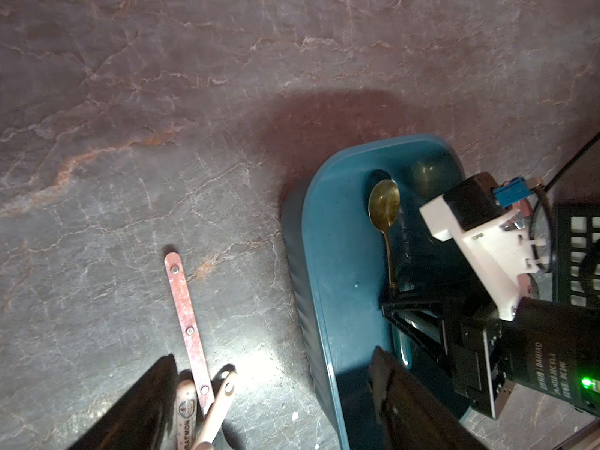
Along the approach direction, how far must the gripper still advance to reach the gold spoon at (x=384, y=204)? -> Roughly 0.17 m.
Which direction, left or right, aligns the end effector with the gold spoon at (x=384, y=204)? -> Confirmed: right.
